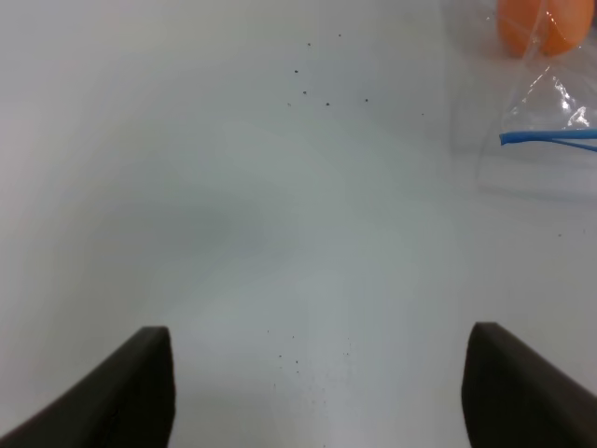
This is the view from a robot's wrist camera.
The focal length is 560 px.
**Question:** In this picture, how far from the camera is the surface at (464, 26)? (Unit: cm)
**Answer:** 52.4 cm

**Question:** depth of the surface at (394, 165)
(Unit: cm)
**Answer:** 44.4 cm

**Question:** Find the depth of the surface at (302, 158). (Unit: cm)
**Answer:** 44.4 cm

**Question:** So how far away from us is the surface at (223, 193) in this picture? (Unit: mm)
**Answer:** 424 mm

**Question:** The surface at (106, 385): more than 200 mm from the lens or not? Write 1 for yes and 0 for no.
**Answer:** 0

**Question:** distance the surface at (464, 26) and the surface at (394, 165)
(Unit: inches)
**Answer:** 6.9 in

